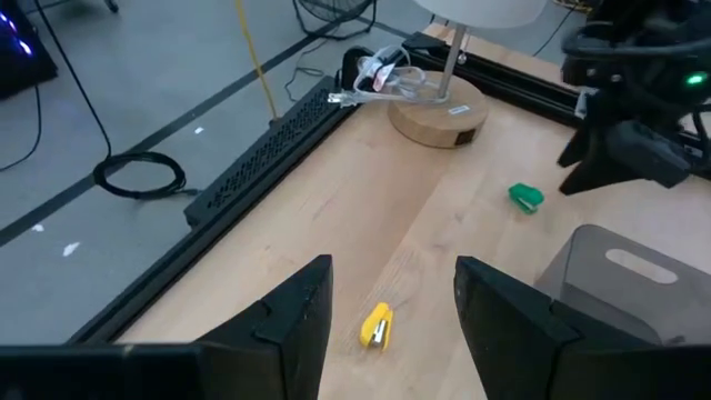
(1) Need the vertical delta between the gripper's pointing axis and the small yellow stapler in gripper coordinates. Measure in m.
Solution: down: 0.15
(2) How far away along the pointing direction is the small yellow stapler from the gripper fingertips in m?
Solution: 0.16
